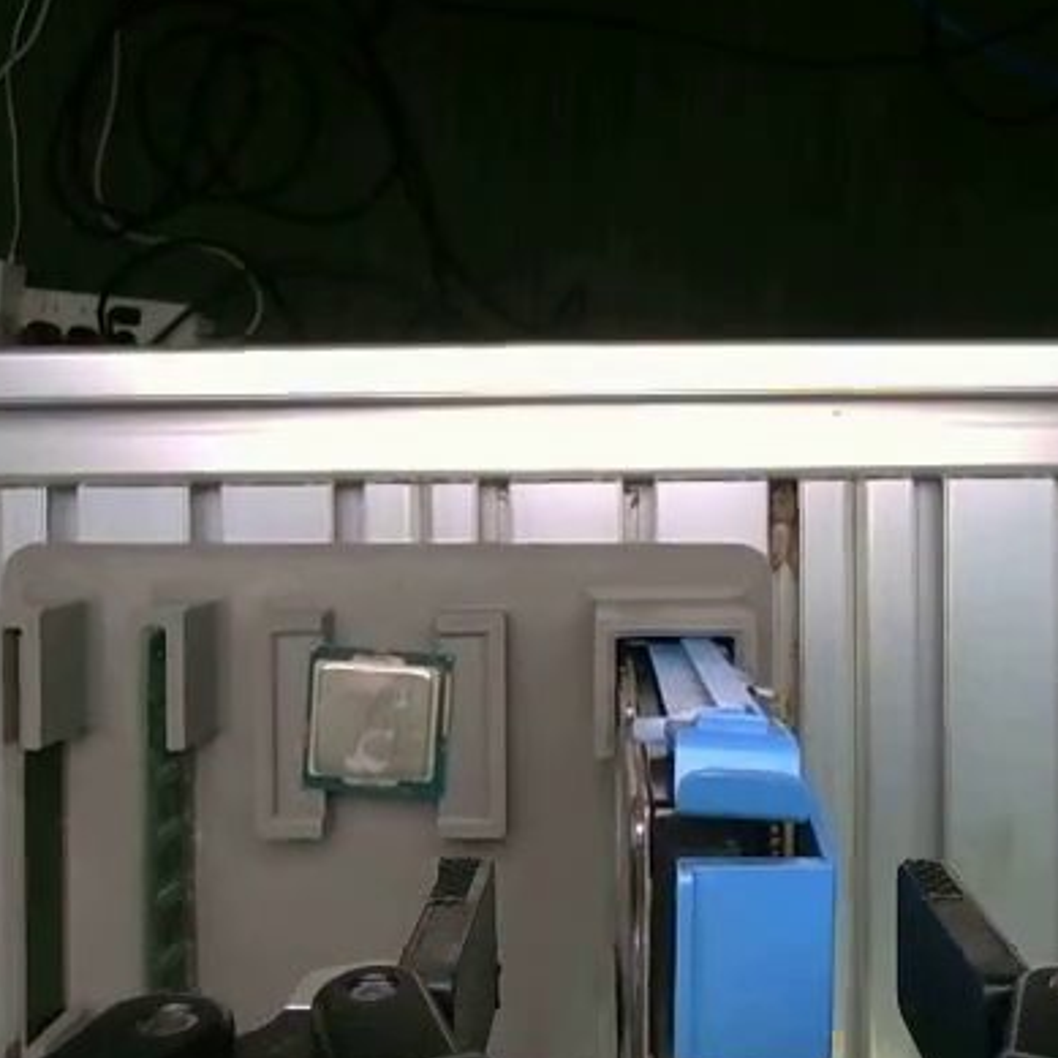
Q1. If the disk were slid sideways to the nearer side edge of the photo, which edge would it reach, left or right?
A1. Right

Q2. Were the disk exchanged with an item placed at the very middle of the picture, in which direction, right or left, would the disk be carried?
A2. Left

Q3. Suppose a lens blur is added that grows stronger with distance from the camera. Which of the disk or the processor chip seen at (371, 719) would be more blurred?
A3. The processor chip

